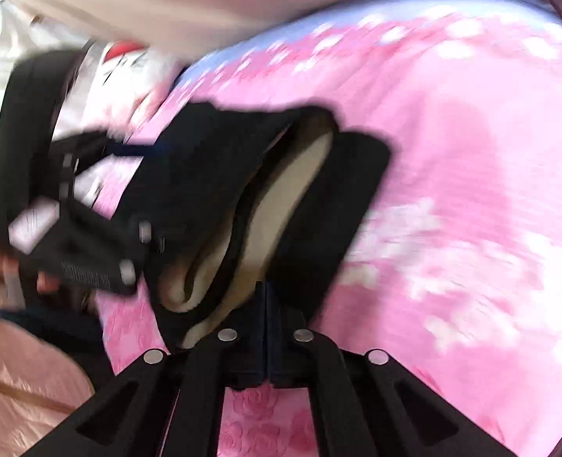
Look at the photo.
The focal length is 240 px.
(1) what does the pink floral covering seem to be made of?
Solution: soft fabric
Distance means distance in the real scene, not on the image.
(2) Pixel (448, 226) is how far from pixel (233, 365)?
Solution: around 0.123 m
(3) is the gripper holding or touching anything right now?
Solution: it looks like it's touching or gripping the edge of a black item with a tan inside.
(4) Estimate, in the real 3D scene, the distance from pixel (352, 72) to the bed cover near (464, 167).
Solution: around 0.170 m
(5) What depth would a depth sensor at the camera report for pixel (104, 141)?
Solution: around 0.155 m
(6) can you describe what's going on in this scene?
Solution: a black gripper is reaching over a surface covered in pink floral fabric. a black, folded-looking item with a tan inside is lying there near the gripper. other light-coloured and pinkish things are blurry in the background on the left.
(7) Of the two, the bed cover near (464, 167) and pixel (270, 79), which one is farther back?
Solution: pixel (270, 79)
